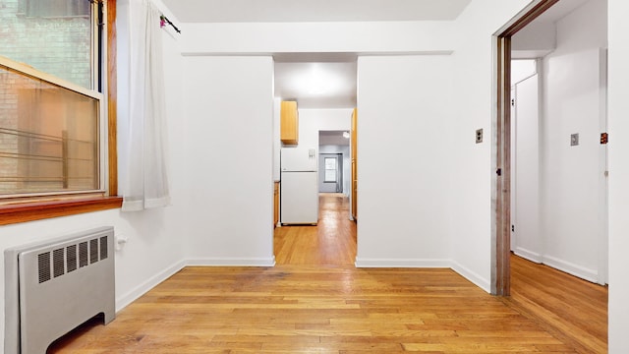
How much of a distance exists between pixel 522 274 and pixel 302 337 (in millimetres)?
2107

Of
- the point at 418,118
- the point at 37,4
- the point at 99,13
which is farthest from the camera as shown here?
the point at 418,118

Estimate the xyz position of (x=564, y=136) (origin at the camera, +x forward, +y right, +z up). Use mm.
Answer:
(2453, 2310, 377)

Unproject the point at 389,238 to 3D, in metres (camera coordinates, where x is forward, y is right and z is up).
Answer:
(2.54, 0.72, -0.59)

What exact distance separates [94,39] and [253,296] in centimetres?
206

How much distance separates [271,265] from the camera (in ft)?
8.37

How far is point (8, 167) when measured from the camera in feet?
4.17

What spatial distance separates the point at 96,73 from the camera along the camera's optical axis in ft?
5.84

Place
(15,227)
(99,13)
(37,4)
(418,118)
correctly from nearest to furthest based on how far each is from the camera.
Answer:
(15,227)
(37,4)
(99,13)
(418,118)

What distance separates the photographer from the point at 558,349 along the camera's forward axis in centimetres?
134

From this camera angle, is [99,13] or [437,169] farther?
[437,169]

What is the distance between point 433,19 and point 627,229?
218 cm

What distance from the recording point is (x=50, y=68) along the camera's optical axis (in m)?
1.49

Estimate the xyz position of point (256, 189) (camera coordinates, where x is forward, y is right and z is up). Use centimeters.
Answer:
(257, -56, -12)

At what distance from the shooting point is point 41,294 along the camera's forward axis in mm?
1202

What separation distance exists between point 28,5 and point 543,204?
164 inches

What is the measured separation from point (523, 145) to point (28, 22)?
4015 millimetres

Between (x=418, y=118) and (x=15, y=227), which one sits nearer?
(x=15, y=227)

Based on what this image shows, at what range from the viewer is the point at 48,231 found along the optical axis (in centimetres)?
132

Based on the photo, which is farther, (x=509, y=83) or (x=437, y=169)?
(x=437, y=169)

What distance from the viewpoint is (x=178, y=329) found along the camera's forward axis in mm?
1514

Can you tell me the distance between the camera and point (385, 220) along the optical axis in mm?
2549

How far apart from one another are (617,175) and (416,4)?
1902mm
